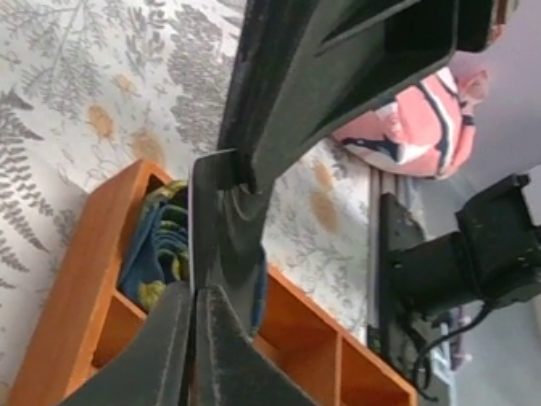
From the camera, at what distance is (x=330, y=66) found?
0.576ft

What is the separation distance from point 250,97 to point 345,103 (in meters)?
0.034

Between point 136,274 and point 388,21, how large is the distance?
175 millimetres

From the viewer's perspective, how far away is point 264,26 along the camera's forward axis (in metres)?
0.164

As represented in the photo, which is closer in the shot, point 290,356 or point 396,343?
point 290,356

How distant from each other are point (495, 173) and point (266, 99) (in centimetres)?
81.1

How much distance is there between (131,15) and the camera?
19.33 inches

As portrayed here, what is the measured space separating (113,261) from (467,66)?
0.614m

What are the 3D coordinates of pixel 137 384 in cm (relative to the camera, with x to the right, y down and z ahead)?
(-1.7, 2.3, 8.7)

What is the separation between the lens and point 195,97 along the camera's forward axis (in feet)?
1.681

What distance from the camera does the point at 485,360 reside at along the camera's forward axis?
0.744 m

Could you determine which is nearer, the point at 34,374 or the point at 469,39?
the point at 469,39

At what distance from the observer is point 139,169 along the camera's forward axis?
35.0cm

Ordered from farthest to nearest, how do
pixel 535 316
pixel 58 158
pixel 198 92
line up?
1. pixel 535 316
2. pixel 198 92
3. pixel 58 158

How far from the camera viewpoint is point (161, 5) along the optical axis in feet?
1.735

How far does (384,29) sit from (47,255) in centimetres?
22.0

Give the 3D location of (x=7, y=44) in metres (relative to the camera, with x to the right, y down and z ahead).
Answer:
(-0.149, -0.090, 0.379)

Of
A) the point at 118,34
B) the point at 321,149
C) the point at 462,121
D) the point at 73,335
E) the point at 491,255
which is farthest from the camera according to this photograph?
the point at 462,121

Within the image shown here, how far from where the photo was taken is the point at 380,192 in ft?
2.325

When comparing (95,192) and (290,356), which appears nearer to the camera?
(95,192)

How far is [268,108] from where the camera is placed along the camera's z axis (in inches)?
6.32

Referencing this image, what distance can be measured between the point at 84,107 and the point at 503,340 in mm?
593

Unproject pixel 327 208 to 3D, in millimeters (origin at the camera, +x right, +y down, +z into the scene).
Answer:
(47, 5, 603)
